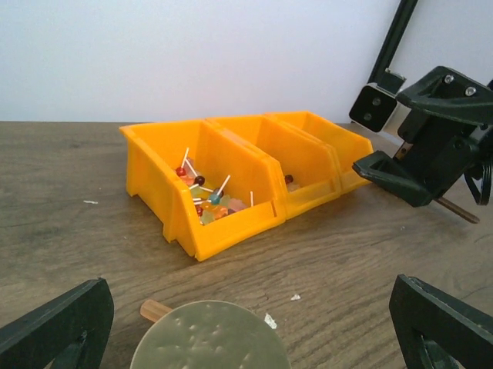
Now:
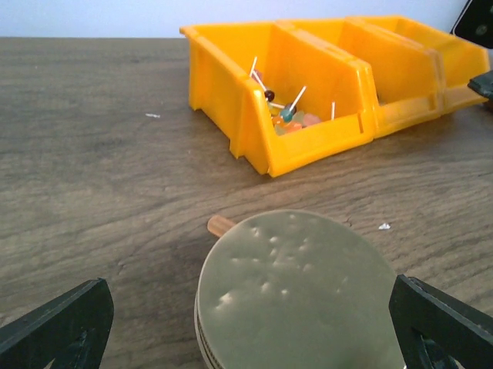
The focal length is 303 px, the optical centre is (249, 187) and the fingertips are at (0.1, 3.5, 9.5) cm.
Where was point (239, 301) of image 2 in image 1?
out of view
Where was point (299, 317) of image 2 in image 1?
out of view
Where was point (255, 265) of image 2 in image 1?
[177, 351]
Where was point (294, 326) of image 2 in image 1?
out of view
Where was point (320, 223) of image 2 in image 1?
[230, 310]
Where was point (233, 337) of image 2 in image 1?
out of view
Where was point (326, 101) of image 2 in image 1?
[247, 187]
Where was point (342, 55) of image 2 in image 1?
[257, 153]
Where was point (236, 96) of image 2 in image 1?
[167, 191]
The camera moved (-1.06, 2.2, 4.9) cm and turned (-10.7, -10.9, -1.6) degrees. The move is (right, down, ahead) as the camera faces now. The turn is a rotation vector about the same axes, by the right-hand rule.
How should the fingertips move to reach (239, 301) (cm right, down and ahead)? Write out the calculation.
Match in image 1: out of view, so can't triangulate
Depth ~ 11.0 cm
Right of the camera = (x - centre x) * depth / focal length = (239 - 249) * 11.0 / 303 = -0.4 cm
Down from the camera = (y - centre y) * depth / focal length = (301 - 187) * 11.0 / 303 = 4.1 cm
From the fingertips = (right, down, depth) - fingertips = (-0.4, 4.1, 11.0) - (0.1, 3.5, 9.5) = (-0.5, 0.6, 1.5) cm
Between the fingers? maybe
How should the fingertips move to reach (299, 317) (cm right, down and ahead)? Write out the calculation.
Match in image 1: out of view, so can't triangulate
Depth ~ 10.7 cm
Right of the camera = (x - centre x) * depth / focal length = (299 - 249) * 10.7 / 303 = 1.8 cm
Down from the camera = (y - centre y) * depth / focal length = (317 - 187) * 10.7 / 303 = 4.6 cm
From the fingertips = (right, down, depth) - fingertips = (1.8, 4.6, 10.7) - (0.1, 3.5, 9.5) = (1.7, 1.1, 1.2) cm
Between the fingers? maybe
